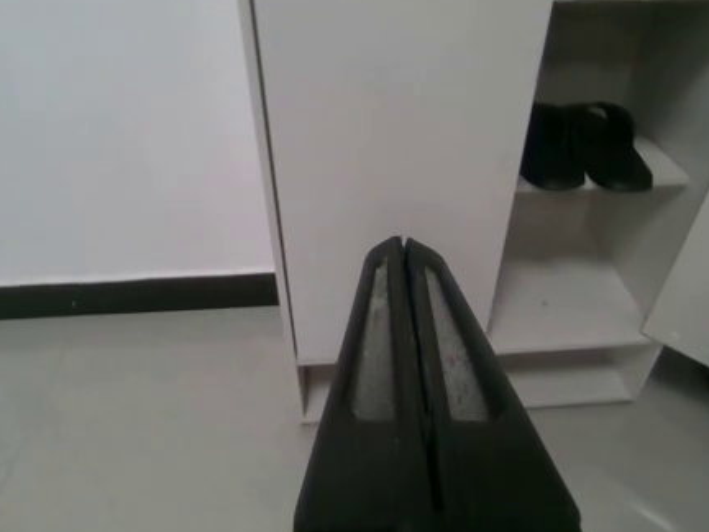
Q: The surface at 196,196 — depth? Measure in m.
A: Roughly 0.849 m from the viewpoint.
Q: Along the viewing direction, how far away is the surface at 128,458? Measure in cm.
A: Roughly 76.6 cm from the viewpoint.
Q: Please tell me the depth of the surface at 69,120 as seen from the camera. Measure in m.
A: About 0.762 m.
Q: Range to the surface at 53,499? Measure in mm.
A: The camera is 722 mm from the surface at 53,499.
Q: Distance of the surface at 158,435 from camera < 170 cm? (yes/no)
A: yes
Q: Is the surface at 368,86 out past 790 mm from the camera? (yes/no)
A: no
